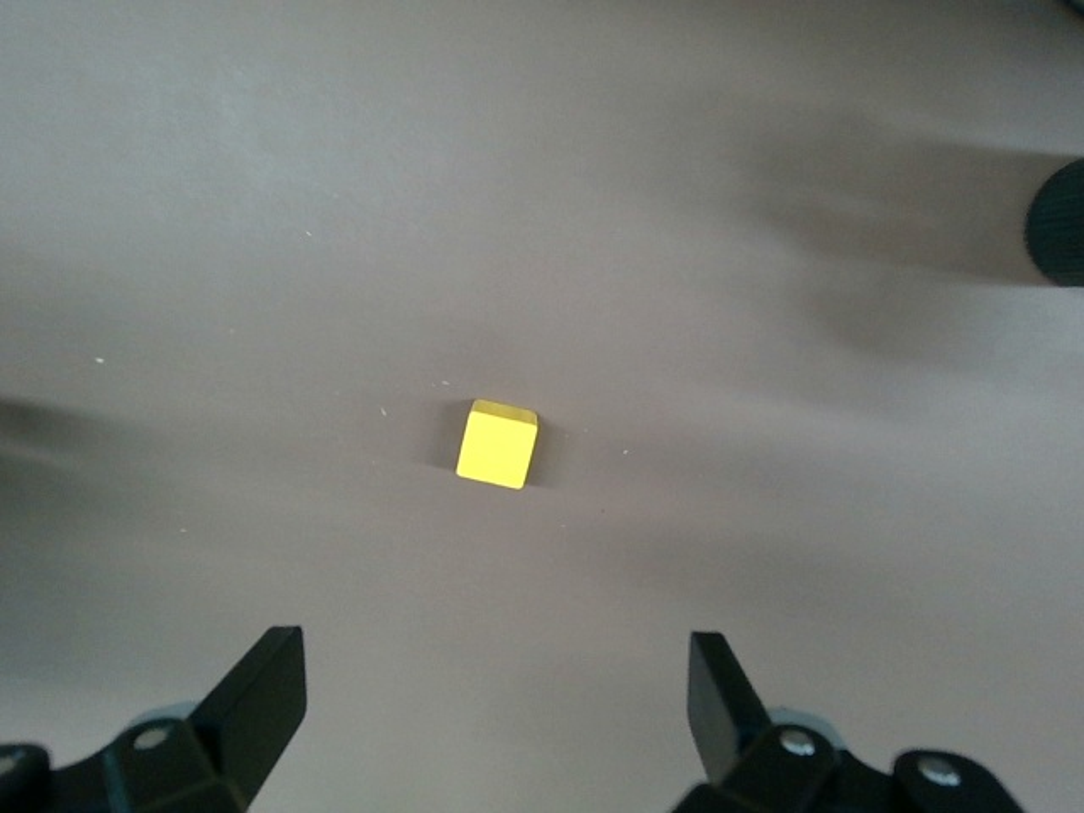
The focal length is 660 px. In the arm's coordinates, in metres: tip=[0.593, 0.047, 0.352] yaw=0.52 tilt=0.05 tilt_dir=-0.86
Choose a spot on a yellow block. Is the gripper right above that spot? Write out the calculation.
Yellow block: pixel (498, 439)
Going straight down, the gripper lands at: (522, 418)
Gap right in the picture ≈ -0.018 m
Gap up in the picture ≈ -0.013 m
Picture right, in the arm's axes = (cos(yaw), sin(yaw)) = (cos(0.52), sin(0.52)) = (0.868, 0.497)
Picture up, in the arm's axes = (-sin(yaw), cos(yaw)) = (-0.497, 0.868)
Move = gap right * picture right + gap up * picture up = -0.018 * (0.868, 0.497) + (-0.013) * (-0.497, 0.868) = (-0.009, -0.020) m
New position = tip + move = (0.593, 0.047) + (-0.009, -0.020) = (0.584, 0.027) m
Distance to move = sqrt((-0.009)^2 + (-0.020)^2) = 0.022 m
Lined up (within 0.02 m)? 0.022 >= 0.02, so no
